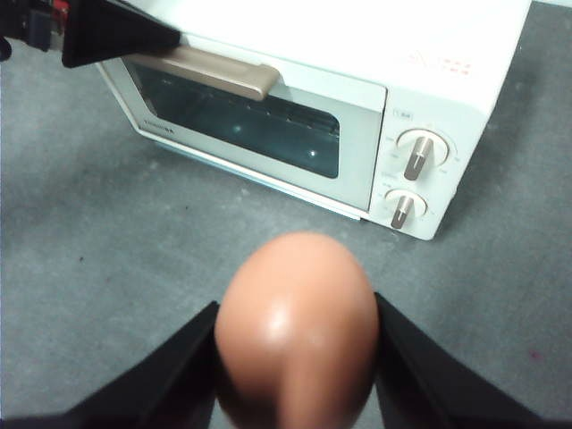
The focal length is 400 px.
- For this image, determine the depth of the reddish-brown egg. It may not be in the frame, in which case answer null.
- 8.2 cm.
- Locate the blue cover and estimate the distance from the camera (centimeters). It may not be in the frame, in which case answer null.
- null
